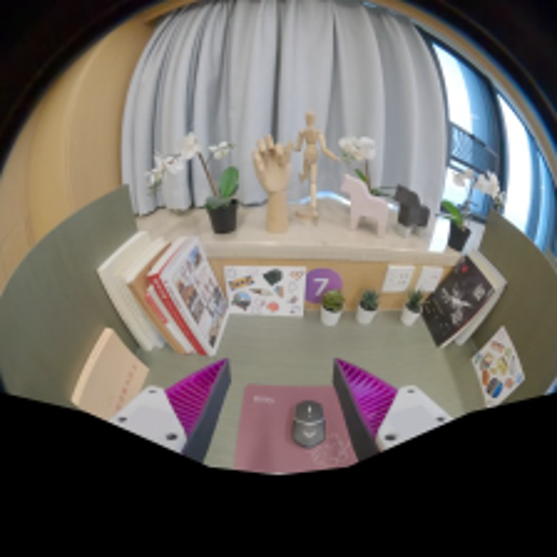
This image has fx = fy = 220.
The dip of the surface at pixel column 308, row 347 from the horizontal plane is 0°.
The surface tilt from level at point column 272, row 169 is 83°.
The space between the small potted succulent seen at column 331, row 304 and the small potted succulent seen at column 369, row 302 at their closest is 43 millimetres.
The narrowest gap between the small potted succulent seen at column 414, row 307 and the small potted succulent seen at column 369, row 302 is 76 millimetres.
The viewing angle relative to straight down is 54°.
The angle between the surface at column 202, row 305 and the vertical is 13°.
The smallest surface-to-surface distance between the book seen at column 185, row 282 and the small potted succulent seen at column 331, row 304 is 256 millimetres.
